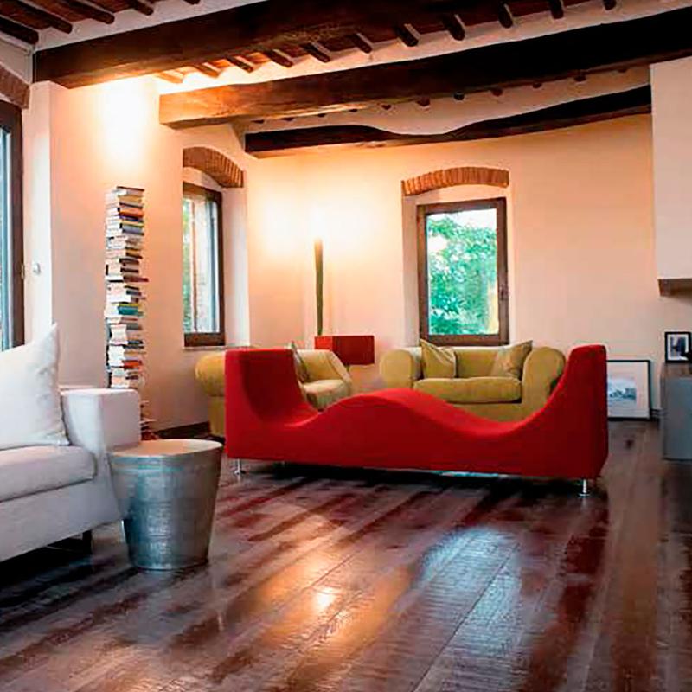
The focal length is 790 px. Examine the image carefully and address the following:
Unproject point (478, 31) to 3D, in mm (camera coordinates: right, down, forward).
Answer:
(921, -2181, 5484)

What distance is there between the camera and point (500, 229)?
26.1ft

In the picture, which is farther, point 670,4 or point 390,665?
point 670,4

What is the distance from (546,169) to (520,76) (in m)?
2.32

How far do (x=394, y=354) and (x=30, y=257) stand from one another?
3027 mm

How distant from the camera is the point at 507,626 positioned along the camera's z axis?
7.38 ft

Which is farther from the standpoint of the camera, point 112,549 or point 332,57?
point 332,57

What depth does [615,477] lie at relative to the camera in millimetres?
4574

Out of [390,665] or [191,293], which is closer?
[390,665]

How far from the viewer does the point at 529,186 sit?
7.66 metres

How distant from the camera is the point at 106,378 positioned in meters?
5.80

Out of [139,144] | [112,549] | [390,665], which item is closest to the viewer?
[390,665]

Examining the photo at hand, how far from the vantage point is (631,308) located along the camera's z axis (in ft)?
24.1

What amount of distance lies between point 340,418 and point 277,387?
0.66 meters

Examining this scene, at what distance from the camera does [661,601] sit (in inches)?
95.6

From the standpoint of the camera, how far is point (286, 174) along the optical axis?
27.2ft

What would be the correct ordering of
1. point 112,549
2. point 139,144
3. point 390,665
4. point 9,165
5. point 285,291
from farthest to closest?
point 285,291 > point 139,144 > point 9,165 > point 112,549 > point 390,665

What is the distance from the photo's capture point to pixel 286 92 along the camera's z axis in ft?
19.9

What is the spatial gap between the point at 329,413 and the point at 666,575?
2299 mm

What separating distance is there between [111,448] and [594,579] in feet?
6.11

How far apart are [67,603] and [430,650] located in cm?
120

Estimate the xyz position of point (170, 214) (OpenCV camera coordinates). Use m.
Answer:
(-1.44, -1.08, 6.50)

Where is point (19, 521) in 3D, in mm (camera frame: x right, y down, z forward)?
(-1125, 604, 2725)
